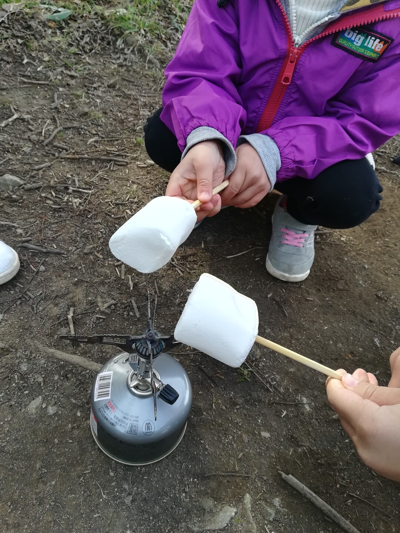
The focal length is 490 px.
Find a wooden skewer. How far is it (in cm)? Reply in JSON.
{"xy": [298, 356], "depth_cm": 42.1}
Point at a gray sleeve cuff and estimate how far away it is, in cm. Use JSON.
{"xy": [265, 153], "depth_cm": 58.6}
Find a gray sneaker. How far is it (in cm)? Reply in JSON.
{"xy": [289, 246], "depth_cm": 69.5}
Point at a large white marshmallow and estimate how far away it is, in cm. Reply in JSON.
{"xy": [219, 322], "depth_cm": 40.4}
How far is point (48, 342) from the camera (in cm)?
59.0
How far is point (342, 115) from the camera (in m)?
0.608
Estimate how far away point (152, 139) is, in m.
0.687
